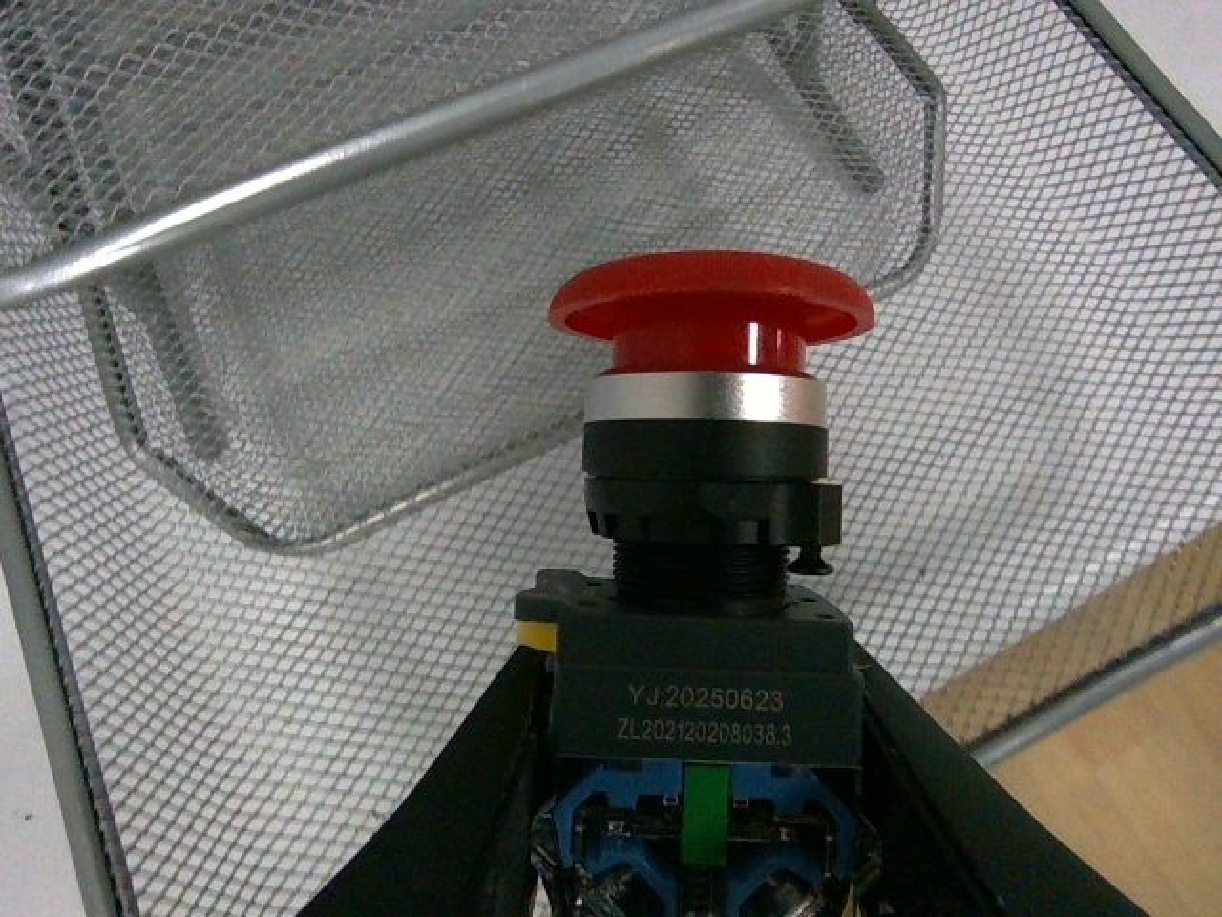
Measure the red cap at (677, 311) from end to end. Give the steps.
True span ~ 3.6 cm
Edge pixels: (550, 310), (873, 313)
Apparent span = sqrt((873 - 550)**2 + (313 - 310)**2) = 323 px
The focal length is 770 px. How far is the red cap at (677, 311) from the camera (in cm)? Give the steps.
Depth = focal length * true span / apparent span = 770 * 3.6 / 323 = 8.6 cm
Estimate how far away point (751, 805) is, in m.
0.077
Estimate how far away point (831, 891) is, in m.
0.078
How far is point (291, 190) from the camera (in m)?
0.102
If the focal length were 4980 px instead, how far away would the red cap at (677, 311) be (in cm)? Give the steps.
Depth = focal length * true span / apparent span = 4980 * 3.6 / 323 = 55.5 cm
